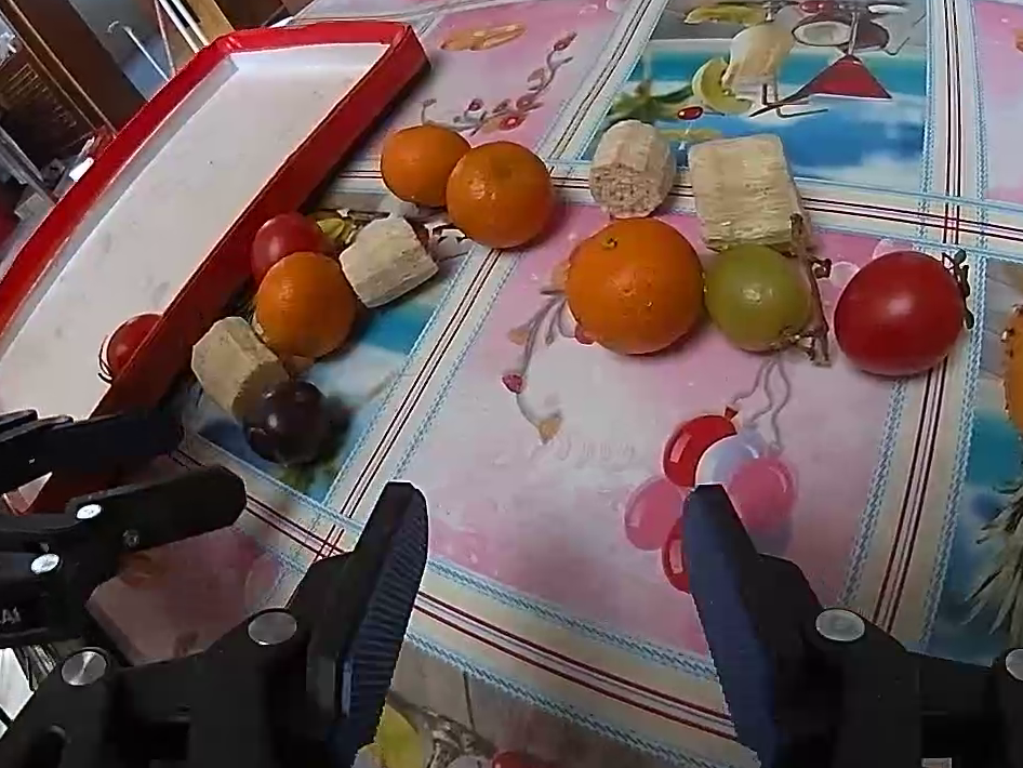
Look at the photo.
width (the orange at column 637, row 283) (mm):
36
the red tomato at column 901, row 308 z distance from camera (mm):
136
